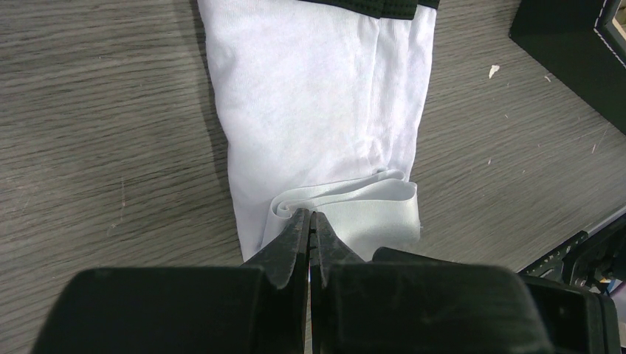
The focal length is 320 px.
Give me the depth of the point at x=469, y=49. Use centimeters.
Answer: Around 18.5 cm.
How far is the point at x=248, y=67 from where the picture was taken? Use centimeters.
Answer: Around 11.9 cm.
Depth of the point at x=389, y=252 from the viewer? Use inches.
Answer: The point at x=389, y=252 sits about 5.8 in away.
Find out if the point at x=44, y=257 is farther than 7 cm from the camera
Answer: yes
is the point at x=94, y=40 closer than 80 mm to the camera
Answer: no
